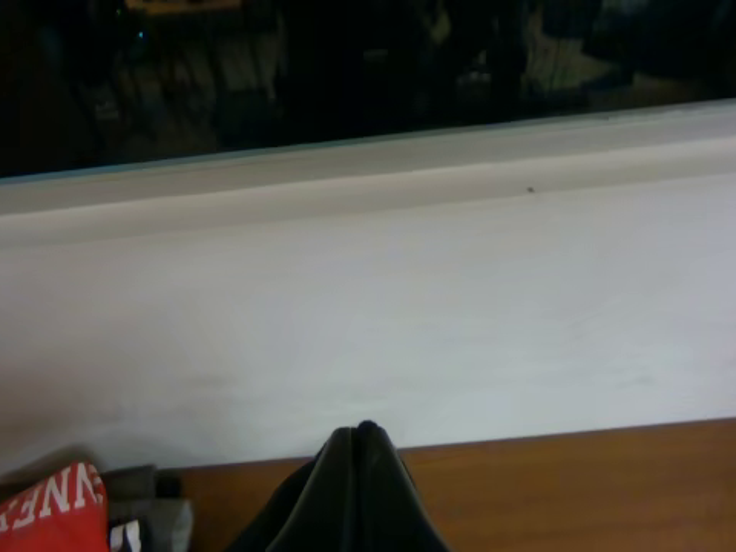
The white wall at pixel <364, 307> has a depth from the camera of 42.9 cm.
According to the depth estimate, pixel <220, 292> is 40.7 cm from the camera.
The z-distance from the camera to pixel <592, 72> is 35.4 cm.
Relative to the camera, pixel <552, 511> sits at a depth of 53.9 cm.
